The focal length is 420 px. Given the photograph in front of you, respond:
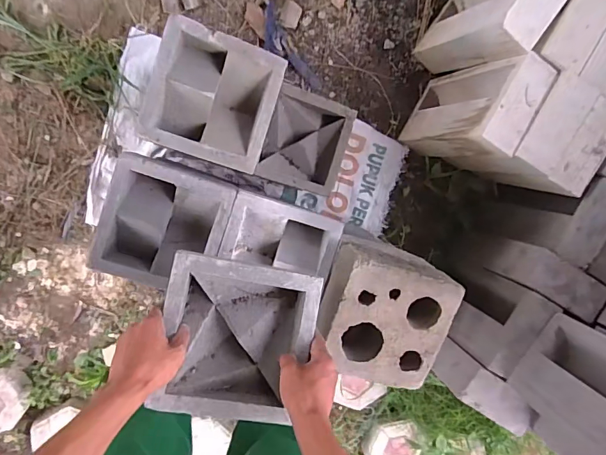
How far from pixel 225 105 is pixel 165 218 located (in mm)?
221

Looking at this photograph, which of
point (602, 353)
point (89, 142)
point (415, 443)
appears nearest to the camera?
point (602, 353)

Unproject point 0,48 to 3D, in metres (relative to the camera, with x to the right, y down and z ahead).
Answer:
(-0.757, -0.449, 1.063)

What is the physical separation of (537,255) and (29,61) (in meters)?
1.288

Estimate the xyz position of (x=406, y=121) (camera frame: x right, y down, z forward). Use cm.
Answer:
(29.6, -30.1, 120.8)

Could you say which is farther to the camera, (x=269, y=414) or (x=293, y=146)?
(x=293, y=146)

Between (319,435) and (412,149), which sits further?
(412,149)

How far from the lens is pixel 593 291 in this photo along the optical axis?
36.84 inches

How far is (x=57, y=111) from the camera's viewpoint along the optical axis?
108.6 centimetres

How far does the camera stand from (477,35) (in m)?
0.934

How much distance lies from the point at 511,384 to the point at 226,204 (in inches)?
29.18

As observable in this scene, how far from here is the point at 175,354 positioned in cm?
50.9

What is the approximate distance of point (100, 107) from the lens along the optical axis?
109.3 centimetres

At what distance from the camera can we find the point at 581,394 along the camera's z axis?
2.522 ft

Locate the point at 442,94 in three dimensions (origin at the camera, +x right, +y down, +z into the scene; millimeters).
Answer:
(383, -365, 1169)

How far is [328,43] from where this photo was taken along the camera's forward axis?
115.9cm

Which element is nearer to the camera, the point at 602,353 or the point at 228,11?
the point at 602,353

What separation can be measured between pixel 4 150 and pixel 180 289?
0.862 metres

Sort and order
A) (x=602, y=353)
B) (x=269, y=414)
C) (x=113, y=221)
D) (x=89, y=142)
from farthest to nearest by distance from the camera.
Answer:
1. (x=89, y=142)
2. (x=602, y=353)
3. (x=113, y=221)
4. (x=269, y=414)

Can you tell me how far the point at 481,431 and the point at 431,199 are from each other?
2.298ft

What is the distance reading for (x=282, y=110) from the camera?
0.890 m

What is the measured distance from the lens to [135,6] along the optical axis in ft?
3.534

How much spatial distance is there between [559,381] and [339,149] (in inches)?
24.93
